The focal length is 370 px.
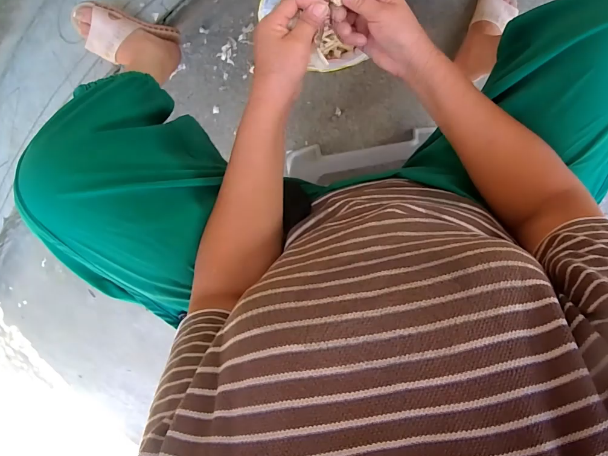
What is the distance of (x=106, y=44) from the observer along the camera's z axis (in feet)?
1.810

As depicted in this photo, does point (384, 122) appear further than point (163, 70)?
Yes

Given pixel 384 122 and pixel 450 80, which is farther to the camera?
pixel 384 122

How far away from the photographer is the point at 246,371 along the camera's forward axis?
216mm

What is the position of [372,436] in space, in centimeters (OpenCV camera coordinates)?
(3.3, 11.5, 17.8)

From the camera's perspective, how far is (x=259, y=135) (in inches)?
13.90

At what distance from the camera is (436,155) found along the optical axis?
0.449 meters

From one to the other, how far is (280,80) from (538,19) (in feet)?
1.022

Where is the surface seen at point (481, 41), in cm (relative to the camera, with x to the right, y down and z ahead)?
(32.5, -34.9, 57.7)

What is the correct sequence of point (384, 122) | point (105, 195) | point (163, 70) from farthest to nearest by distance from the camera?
1. point (384, 122)
2. point (163, 70)
3. point (105, 195)

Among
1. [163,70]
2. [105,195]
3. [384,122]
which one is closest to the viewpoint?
[105,195]

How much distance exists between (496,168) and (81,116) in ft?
1.370

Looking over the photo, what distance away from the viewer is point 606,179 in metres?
0.313

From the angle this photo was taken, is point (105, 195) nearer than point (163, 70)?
Yes

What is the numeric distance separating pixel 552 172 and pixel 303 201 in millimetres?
271

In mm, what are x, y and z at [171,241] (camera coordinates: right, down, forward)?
(-137, 16, 369)

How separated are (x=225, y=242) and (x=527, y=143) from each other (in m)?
0.313

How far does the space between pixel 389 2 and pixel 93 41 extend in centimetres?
54.7

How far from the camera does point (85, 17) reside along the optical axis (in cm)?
50.5

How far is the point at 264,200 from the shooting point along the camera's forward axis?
1.201ft

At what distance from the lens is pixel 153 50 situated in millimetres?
572

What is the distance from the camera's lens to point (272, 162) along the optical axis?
14.33 inches

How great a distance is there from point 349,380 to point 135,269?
25.2 cm
